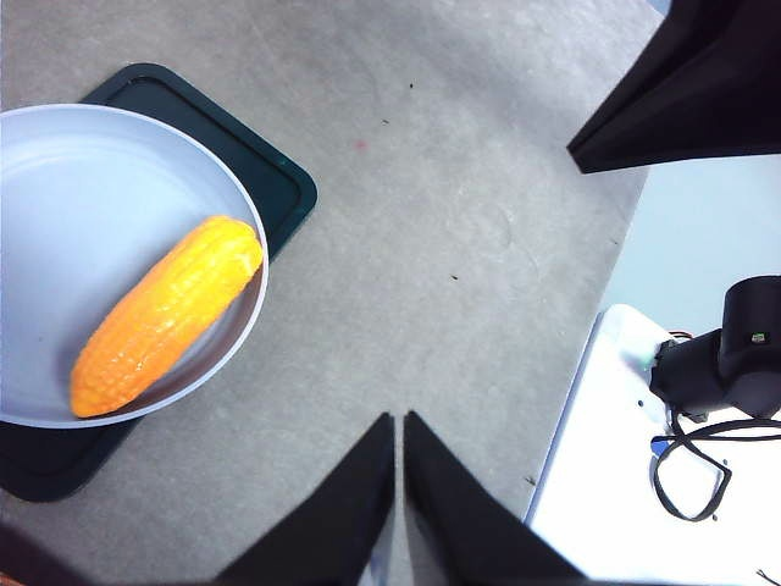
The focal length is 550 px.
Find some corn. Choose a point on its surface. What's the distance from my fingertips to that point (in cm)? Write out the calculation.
Where the fingertips would meet: at (404, 426), depth ≈ 12.3 cm
Corn: at (188, 289), depth ≈ 30.9 cm
Forward = object depth - fingertip depth = 30.9 - 12.3 = 18.6 cm
Right of the fingertips ≈ -11.9 cm
Down from the fingertips ≈ -3.2 cm
Distance = √(forward² + right² + down²) = √(18.6² + (-11.9)² + (-3.2)²) = 22.3 cm
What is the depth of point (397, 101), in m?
0.502
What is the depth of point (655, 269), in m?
0.546
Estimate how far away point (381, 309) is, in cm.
41.7
